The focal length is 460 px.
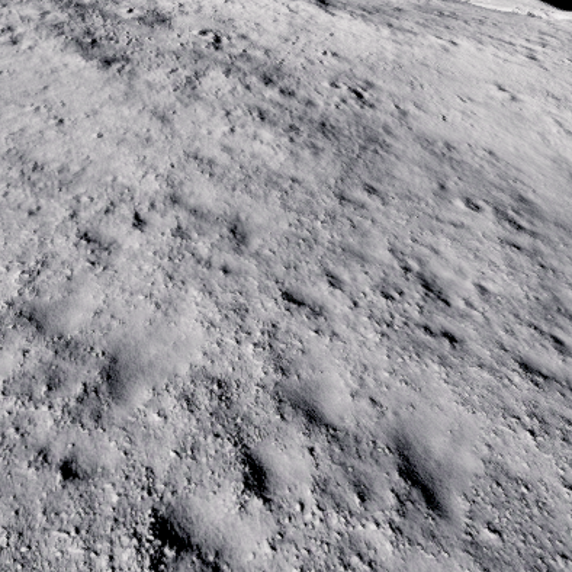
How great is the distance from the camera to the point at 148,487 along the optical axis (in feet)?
17.6

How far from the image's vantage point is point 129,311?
7533mm

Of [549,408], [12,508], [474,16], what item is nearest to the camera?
[12,508]

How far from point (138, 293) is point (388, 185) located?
7.34m

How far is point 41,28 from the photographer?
18460 mm

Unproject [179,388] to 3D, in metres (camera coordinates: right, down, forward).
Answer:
(-1.42, 1.35, 6.49)

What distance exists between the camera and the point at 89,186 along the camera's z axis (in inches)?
408

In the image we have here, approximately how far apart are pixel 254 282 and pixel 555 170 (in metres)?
11.9

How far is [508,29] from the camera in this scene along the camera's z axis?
102ft

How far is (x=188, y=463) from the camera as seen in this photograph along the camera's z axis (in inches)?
222

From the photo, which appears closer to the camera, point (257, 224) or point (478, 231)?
point (257, 224)

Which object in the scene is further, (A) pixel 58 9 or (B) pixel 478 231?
(A) pixel 58 9

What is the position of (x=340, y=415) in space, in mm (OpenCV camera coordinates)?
(750, 1721, 6406)

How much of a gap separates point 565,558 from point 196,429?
4402 millimetres

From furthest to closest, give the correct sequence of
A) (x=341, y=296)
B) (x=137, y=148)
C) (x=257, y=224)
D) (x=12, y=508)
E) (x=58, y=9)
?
(x=58, y=9), (x=137, y=148), (x=257, y=224), (x=341, y=296), (x=12, y=508)

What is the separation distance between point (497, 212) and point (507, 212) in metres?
0.33

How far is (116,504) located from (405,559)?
10.0ft

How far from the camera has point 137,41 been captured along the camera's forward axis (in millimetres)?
18764

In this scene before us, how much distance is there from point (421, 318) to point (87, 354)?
539cm

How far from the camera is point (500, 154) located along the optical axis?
14952 millimetres

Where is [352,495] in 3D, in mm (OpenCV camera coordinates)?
(772, 2373, 5522)

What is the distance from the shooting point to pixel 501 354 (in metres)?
7.69

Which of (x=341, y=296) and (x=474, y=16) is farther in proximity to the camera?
(x=474, y=16)
